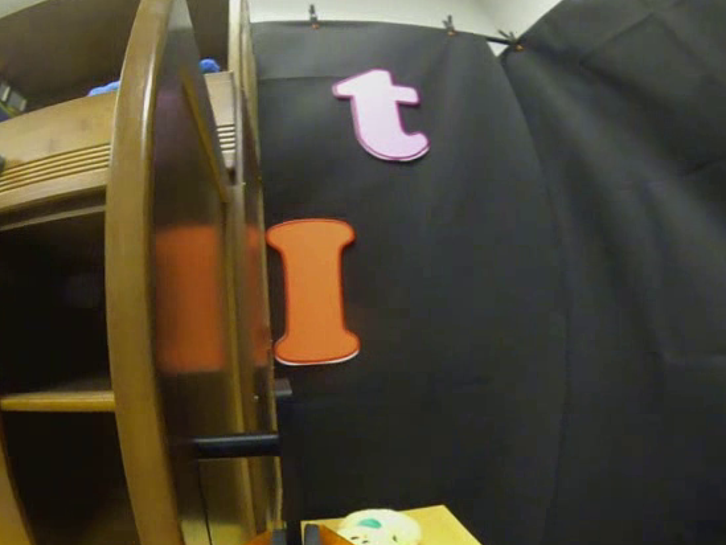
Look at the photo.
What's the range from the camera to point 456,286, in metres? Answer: approx. 0.986 m
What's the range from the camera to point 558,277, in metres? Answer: approx. 1.056 m
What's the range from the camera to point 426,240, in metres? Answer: approx. 0.997 m
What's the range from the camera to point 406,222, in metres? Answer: approx. 0.997 m
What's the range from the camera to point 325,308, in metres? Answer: approx. 0.911 m
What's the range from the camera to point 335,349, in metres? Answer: approx. 0.900 m
